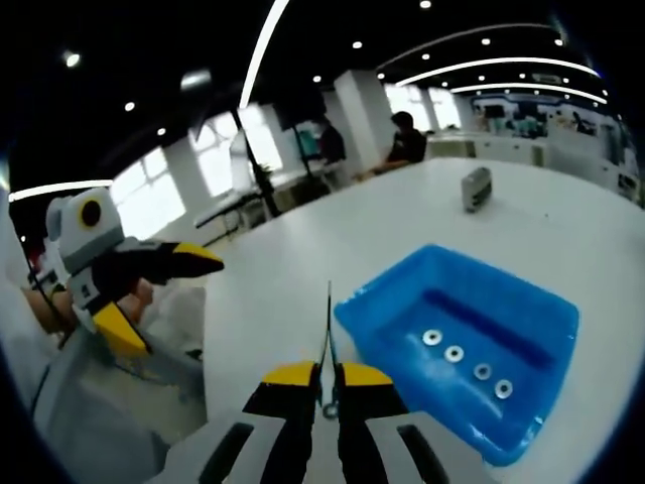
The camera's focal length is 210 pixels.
Question: What's the depth of point 328,289 in this frame?
[a] 18.7 centimetres
[b] 12.6 centimetres
[c] 27.6 centimetres
[d] 40.9 centimetres
Answer: c

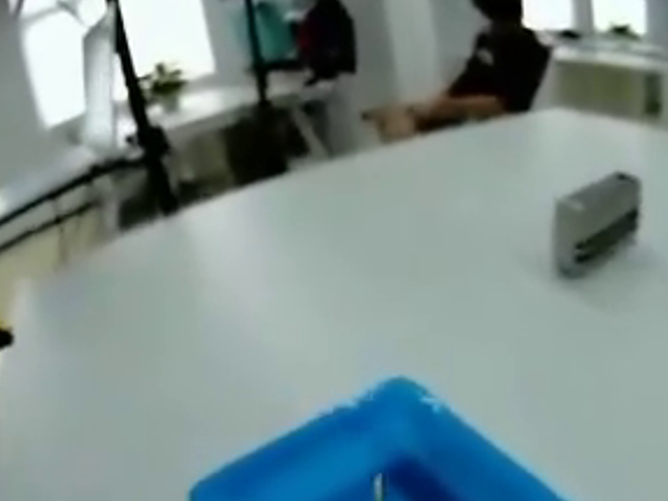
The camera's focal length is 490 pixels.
Question: What's the depth of point 212,80 in this frame?
[a] 394.3 centimetres
[b] 183.4 centimetres
Answer: a

